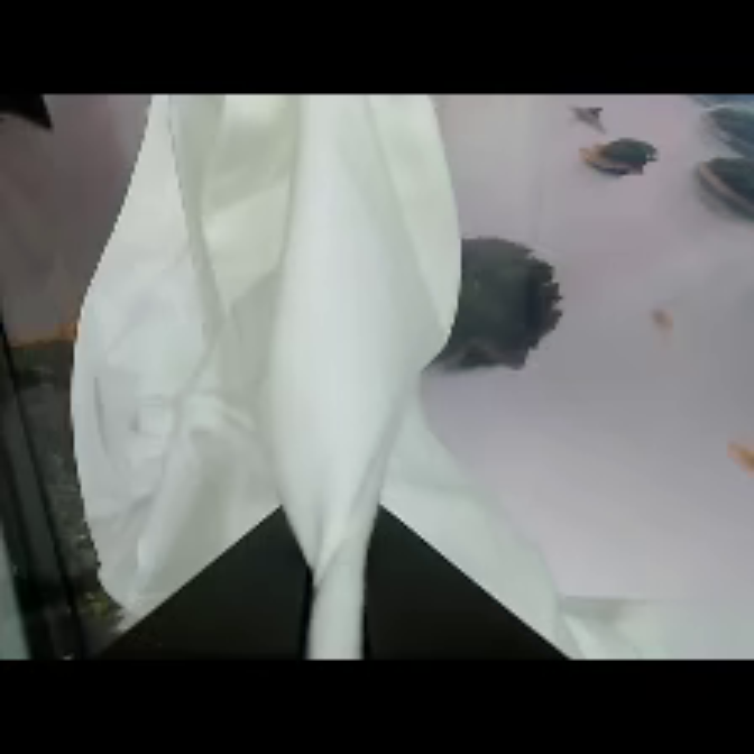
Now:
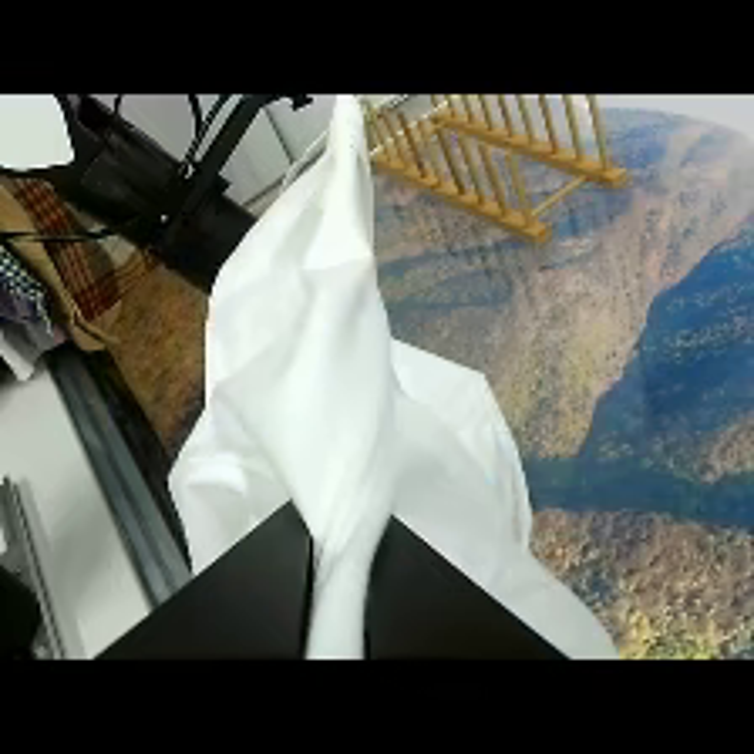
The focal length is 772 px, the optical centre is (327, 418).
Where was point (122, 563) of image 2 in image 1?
out of view
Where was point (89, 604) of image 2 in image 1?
out of view
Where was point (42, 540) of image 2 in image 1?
out of view
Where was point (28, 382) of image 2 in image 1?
out of view
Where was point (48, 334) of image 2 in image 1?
out of view
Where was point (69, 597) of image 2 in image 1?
out of view
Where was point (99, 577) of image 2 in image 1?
out of view
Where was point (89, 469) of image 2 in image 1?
out of view
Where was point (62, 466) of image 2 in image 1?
out of view
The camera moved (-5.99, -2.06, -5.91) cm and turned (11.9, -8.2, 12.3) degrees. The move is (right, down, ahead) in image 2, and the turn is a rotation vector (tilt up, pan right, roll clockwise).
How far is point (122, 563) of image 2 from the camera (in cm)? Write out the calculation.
Same point in image 1: out of view, so can't triangulate
Estimated depth ≈ 70.6 cm
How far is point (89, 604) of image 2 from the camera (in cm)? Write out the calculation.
Same point in image 1: out of view, so can't triangulate
Estimated depth ≈ 68.7 cm
